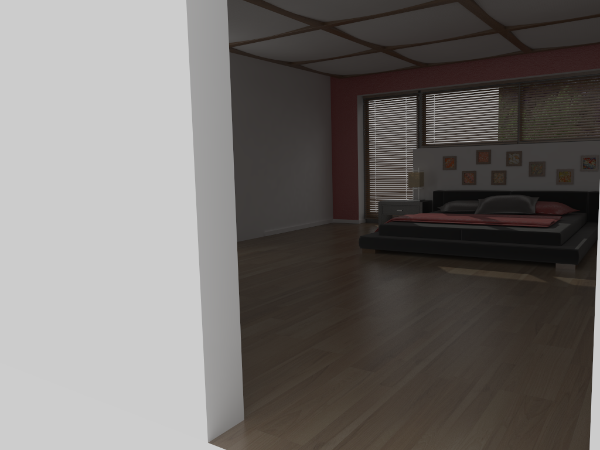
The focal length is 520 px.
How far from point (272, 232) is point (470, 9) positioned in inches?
158

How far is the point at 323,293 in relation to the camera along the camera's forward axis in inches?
159

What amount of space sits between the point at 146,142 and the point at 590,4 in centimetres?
440

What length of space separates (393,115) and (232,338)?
6.95 m

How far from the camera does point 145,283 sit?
1.98 metres

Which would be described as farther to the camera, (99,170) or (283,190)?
(283,190)

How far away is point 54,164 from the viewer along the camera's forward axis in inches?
88.3

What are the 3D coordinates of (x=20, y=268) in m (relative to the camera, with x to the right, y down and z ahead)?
(-1.35, 0.21, 2.51)

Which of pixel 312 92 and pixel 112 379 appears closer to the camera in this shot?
pixel 112 379

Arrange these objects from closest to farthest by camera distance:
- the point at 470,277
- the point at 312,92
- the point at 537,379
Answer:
the point at 537,379
the point at 470,277
the point at 312,92

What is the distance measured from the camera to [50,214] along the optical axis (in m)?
2.30

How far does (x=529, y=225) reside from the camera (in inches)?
205

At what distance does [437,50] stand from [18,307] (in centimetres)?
546

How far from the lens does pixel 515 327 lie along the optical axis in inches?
121

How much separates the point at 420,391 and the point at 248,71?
18.4ft

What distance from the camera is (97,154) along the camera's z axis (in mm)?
2063

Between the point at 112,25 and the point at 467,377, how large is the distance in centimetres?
211

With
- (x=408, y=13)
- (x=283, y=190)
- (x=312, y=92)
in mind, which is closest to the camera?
(x=408, y=13)

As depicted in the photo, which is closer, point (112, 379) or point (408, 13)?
point (112, 379)

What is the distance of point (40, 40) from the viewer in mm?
2204

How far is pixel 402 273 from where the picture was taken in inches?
184

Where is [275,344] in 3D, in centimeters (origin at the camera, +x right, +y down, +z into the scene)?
(-14, 67, 290)

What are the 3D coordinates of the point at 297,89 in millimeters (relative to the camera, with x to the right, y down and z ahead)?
(-40, -2062, 7931)
